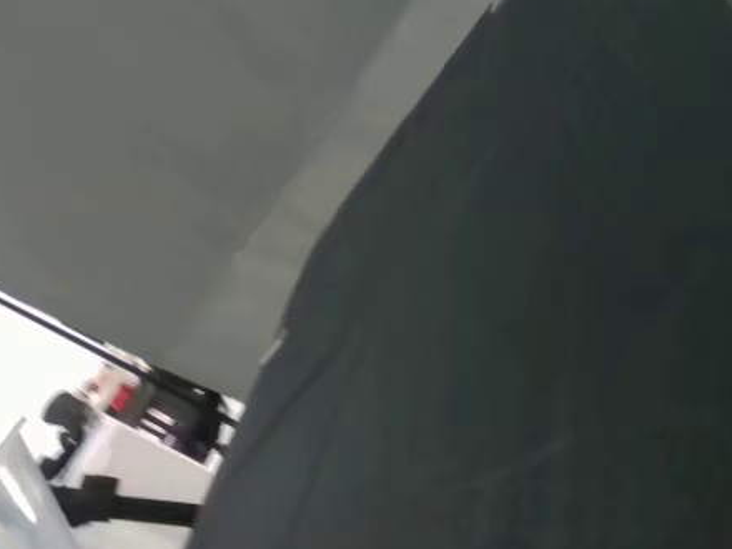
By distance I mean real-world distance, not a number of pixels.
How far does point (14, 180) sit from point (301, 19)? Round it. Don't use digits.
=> Sixty-three centimetres.
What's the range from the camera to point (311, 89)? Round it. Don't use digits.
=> One hundred fifty-seven centimetres.
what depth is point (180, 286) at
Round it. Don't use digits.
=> One hundred eighty-nine centimetres.
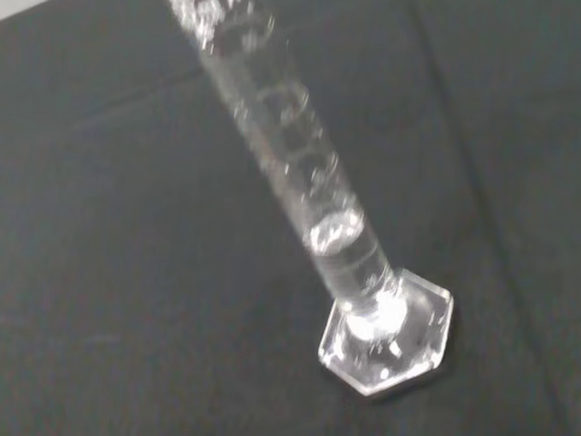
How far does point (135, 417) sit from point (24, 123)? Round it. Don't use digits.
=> Thirty-eight centimetres.
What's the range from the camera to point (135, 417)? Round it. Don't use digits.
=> Thirty-five centimetres.
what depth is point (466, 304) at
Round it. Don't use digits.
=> Thirty-two centimetres.
